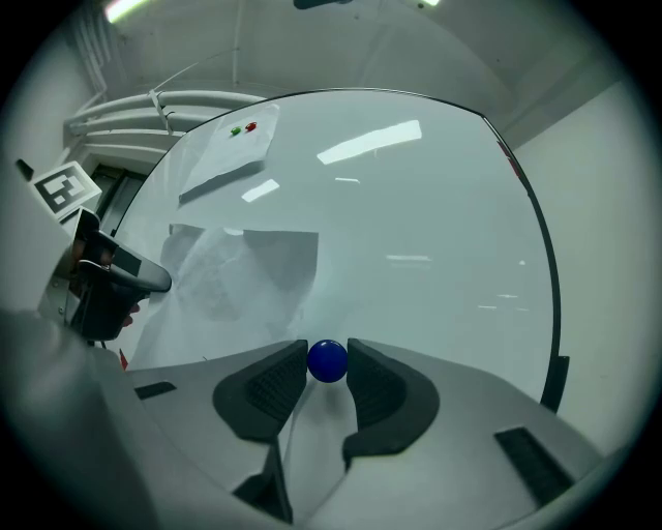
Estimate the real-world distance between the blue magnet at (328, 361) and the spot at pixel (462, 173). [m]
0.275 metres.
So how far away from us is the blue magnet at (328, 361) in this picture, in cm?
9.6 centimetres.
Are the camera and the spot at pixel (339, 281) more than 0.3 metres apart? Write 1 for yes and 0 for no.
0
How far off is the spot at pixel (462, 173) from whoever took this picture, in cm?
16.2 centimetres.
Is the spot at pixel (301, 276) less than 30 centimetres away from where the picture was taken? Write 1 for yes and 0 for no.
1
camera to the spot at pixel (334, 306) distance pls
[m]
0.126 metres.
